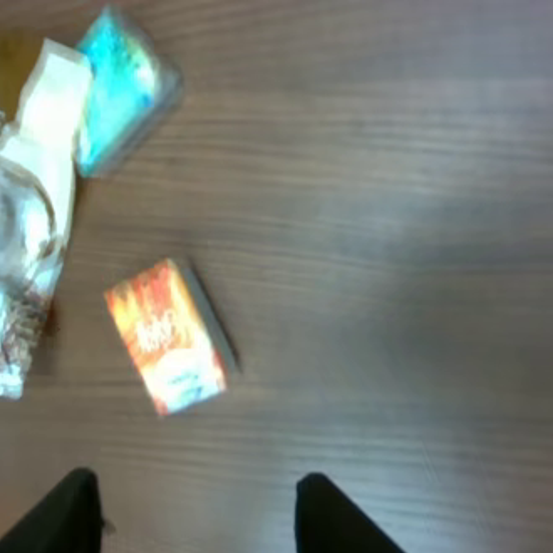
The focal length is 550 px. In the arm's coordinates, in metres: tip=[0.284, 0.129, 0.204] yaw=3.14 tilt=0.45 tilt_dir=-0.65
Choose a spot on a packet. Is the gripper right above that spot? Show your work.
Packet: pixel (168, 325)
Where the gripper would land: (348, 304)
Gap right in the image: about -0.095 m
Gap up in the image: about -0.015 m
Image right, in the arm's axes = (cos(yaw), sin(yaw)) = (cos(3.14), sin(3.14)) = (-1.000, 0.002)
Image up, in the arm's axes = (-sin(yaw), cos(yaw)) = (-0.002, -1.000)
Move = gap right * image right + gap up * image up = -0.095 * (-1.000, 0.002) + (-0.015) * (-0.002, -1.000) = (0.095, 0.015) m
Goal = tip + move = (0.284, 0.129) + (0.095, 0.015) = (0.379, 0.144) m
Distance to move = sqrt(0.095^2 + 0.015^2) = 0.096 m
Lined up (within 0.02 m)? 0.096 >= 0.02, so no
